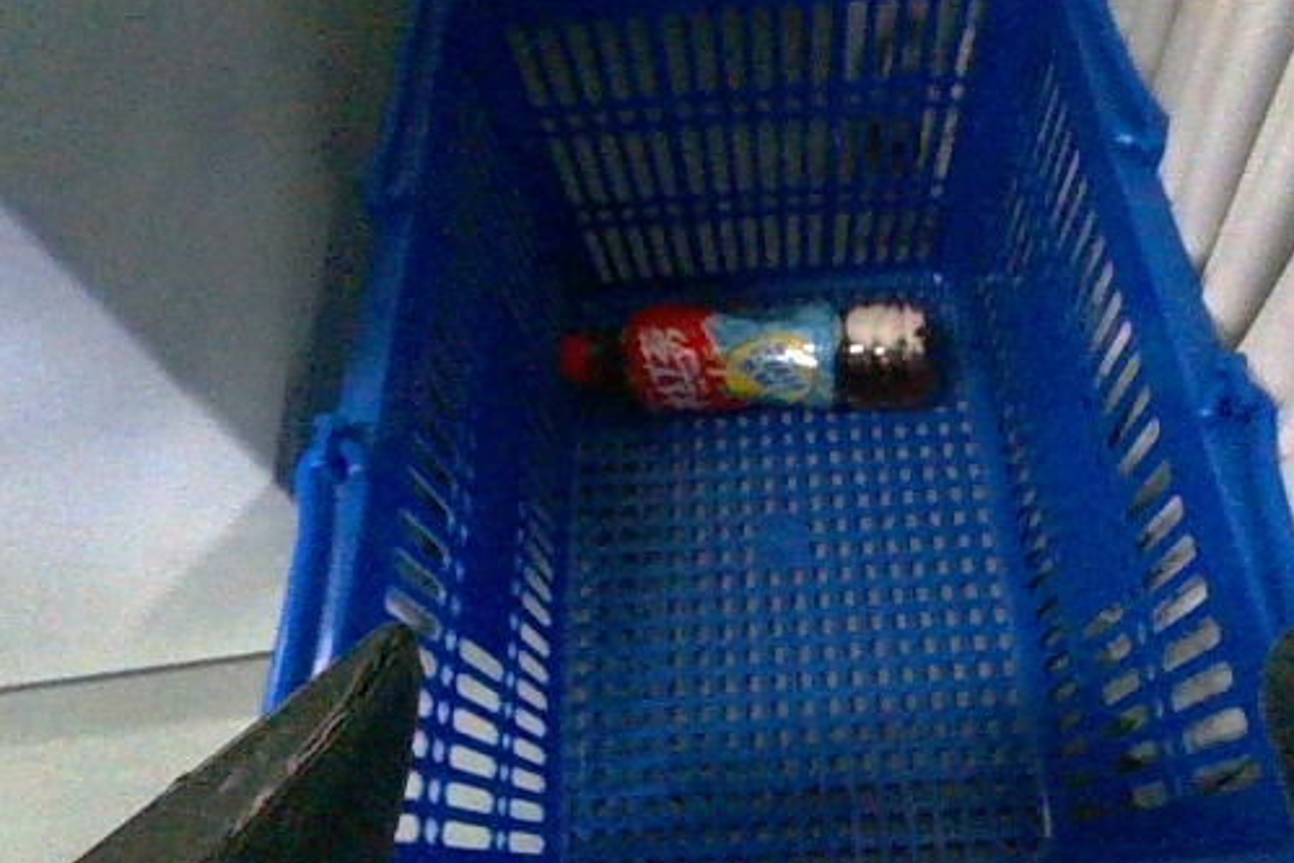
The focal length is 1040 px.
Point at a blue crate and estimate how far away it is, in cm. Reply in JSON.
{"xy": [888, 693], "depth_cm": 56.3}
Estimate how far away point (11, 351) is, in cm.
32.6
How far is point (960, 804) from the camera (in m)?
0.530
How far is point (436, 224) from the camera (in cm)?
45.0
